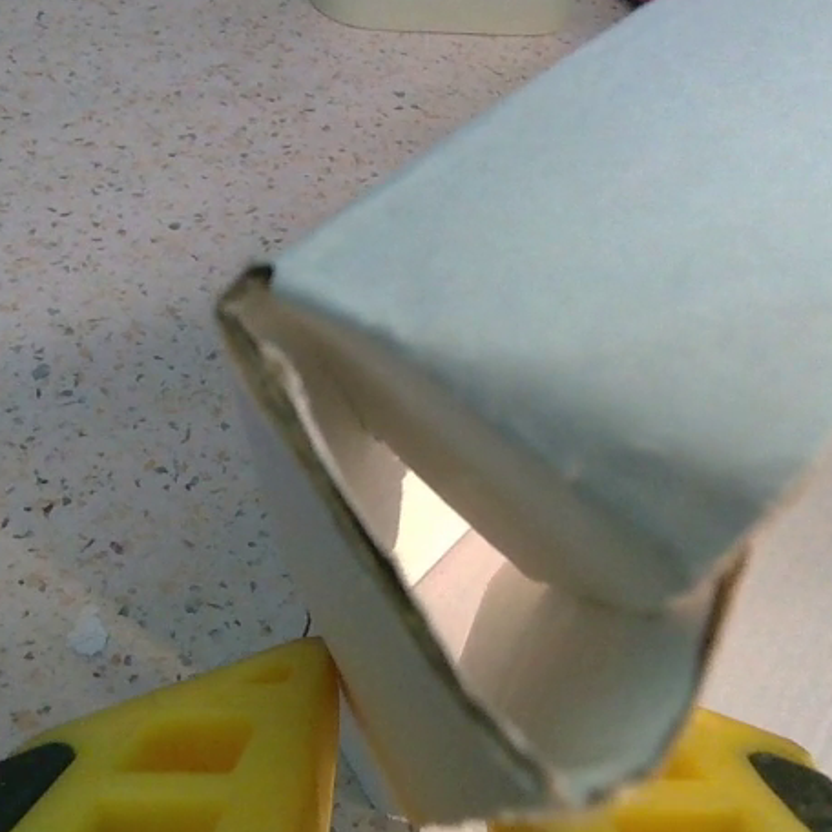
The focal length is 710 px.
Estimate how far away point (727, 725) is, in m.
0.07
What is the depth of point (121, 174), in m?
0.23
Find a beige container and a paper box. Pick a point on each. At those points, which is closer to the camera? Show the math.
Beige container: pixel (396, 6), depth ≈ 28.8 cm
Paper box: pixel (584, 345), depth ≈ 5.6 cm
Depths: 5.6 < 28.8
Closer: paper box
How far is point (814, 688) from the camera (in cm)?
16.3
